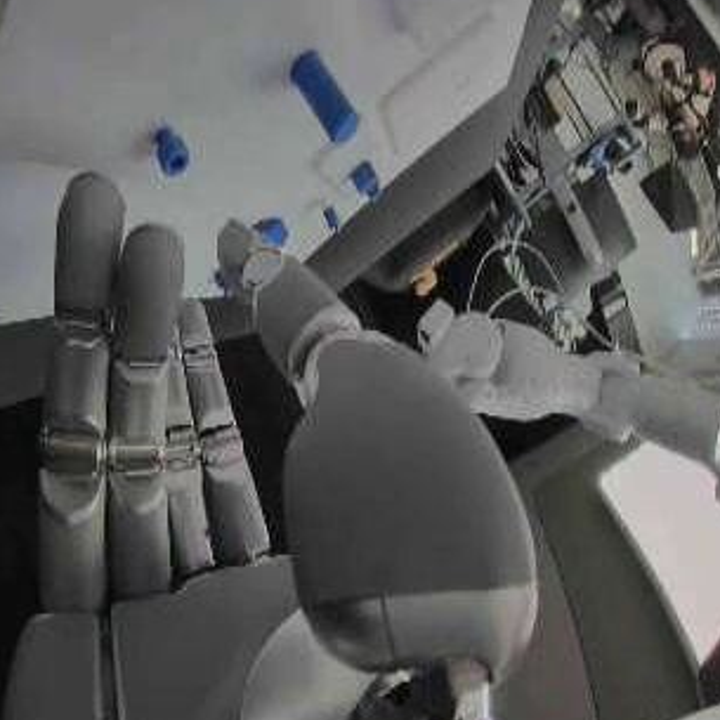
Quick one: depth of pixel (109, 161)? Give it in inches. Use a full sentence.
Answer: From the lens, pixel (109, 161) is about 4.0in away.
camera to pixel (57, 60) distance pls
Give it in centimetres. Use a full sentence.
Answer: From the viewpoint of this photo, pixel (57, 60) is 5.2cm away.
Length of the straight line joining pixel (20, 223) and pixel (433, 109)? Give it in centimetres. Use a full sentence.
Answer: The real-world distance between pixel (20, 223) and pixel (433, 109) is approximately 33.1cm.
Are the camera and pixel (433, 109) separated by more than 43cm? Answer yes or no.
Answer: no
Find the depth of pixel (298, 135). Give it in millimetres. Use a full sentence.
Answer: Pixel (298, 135) sits 193mm from the camera.
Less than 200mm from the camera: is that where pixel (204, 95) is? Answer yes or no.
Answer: yes
